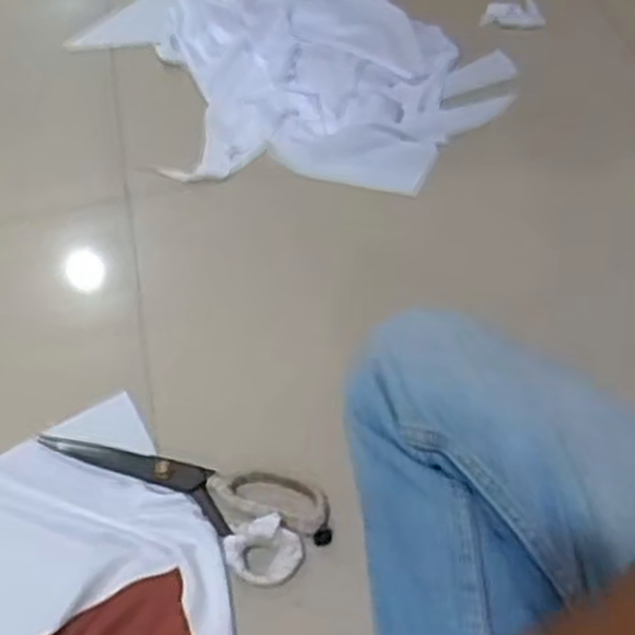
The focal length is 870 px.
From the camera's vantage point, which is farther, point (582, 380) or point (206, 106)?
point (206, 106)

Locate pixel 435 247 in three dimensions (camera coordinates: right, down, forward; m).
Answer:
(0.118, -0.071, 0.862)

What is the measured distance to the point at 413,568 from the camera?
610mm

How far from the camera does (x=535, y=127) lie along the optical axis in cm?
98.3

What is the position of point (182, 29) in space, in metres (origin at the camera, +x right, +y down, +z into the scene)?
(-0.161, -0.347, 1.011)

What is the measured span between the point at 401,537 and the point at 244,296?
302 mm

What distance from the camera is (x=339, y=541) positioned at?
2.279 ft

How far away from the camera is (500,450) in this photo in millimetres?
587

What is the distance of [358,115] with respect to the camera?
91.2cm

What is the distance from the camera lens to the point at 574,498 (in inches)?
22.69

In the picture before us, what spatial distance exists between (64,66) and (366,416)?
0.600 metres

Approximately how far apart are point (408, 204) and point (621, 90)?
35.3cm

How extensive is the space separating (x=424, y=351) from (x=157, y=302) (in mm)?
302

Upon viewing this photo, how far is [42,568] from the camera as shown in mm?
693

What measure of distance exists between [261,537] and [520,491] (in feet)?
0.694

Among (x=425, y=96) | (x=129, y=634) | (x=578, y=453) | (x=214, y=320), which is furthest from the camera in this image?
(x=425, y=96)

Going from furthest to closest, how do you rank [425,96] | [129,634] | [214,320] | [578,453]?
1. [425,96]
2. [214,320]
3. [129,634]
4. [578,453]

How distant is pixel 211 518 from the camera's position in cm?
69.9

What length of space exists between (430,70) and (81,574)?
62.6 cm

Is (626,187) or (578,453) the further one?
(626,187)

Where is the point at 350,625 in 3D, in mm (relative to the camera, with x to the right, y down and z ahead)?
(25, 221, 668)

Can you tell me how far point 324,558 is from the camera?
68.8 cm

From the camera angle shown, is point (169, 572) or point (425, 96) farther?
point (425, 96)
